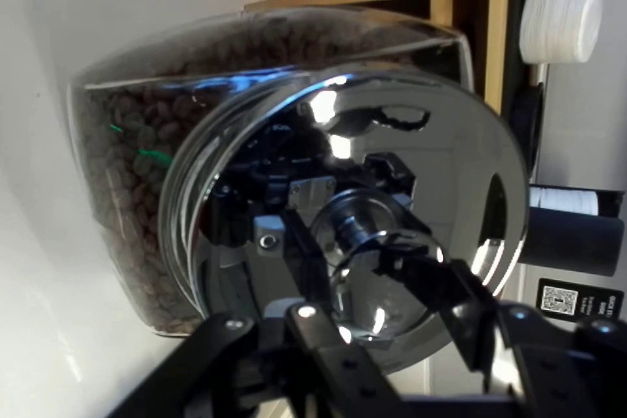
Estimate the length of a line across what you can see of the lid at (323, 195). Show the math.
True span: about 14.5 cm
Endpoints: (180, 151), (517, 256)
Apparent span = sqrt((517 - 180)^2 + (256 - 151)^2) = 353 px
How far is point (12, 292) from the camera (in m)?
0.248
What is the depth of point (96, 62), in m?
0.269
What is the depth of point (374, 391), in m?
0.088
